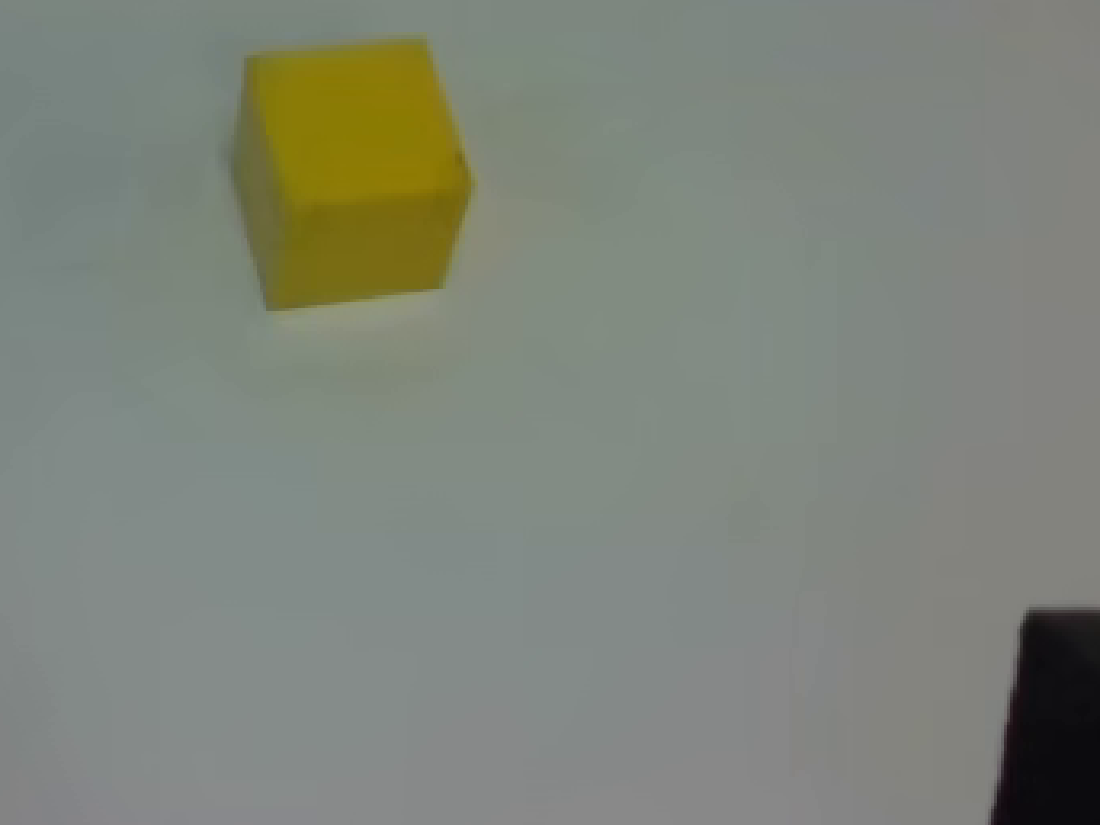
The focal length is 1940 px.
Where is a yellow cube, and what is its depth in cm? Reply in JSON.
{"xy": [351, 168], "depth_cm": 36.0}
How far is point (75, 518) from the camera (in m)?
0.352
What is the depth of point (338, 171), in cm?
35.9
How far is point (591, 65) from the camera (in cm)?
43.3
